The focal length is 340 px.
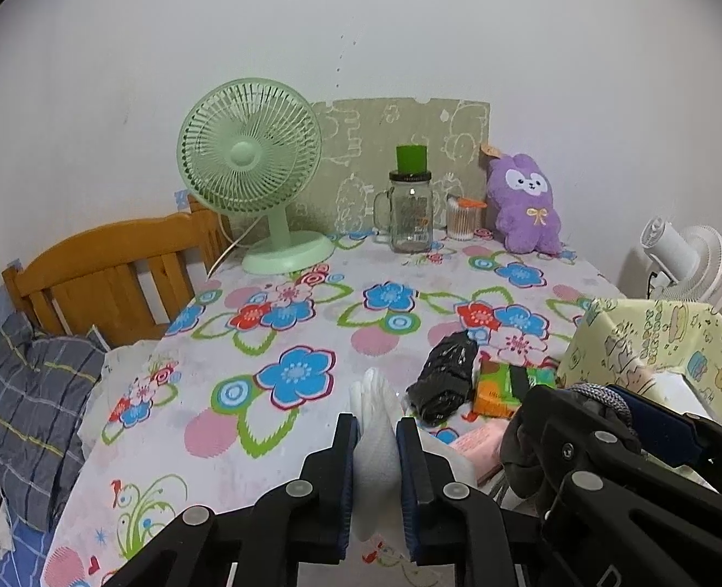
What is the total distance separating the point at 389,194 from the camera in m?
0.55

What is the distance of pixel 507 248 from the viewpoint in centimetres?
57.6

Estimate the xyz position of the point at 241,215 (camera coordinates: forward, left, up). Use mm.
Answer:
(495, 186, 126)

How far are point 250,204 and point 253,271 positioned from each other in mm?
134

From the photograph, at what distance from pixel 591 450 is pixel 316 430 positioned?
0.24m

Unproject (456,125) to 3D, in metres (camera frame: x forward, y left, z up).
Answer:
(0.606, -0.188, 0.347)

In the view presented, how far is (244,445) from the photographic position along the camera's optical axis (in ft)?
0.83

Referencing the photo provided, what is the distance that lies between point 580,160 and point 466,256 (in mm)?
412

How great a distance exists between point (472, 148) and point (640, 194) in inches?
19.68

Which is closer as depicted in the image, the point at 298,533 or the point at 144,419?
the point at 298,533

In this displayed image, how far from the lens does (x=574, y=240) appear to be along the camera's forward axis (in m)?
0.70

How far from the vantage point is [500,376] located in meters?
0.27

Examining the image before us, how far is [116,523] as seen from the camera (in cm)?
17.2

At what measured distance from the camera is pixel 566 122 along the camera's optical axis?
57.6 centimetres

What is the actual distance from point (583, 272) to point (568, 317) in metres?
0.18

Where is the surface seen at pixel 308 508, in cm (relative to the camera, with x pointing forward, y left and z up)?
(6.6, 1.3, -4.9)

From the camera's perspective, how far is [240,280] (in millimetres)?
544

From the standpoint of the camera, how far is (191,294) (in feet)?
2.49

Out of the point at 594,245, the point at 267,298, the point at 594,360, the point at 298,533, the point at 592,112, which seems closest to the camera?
the point at 298,533

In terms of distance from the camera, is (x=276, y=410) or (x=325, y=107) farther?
(x=325, y=107)

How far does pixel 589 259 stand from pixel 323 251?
66.8cm

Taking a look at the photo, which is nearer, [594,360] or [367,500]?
[367,500]

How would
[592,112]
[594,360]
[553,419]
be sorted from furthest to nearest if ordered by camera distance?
[592,112] > [594,360] > [553,419]
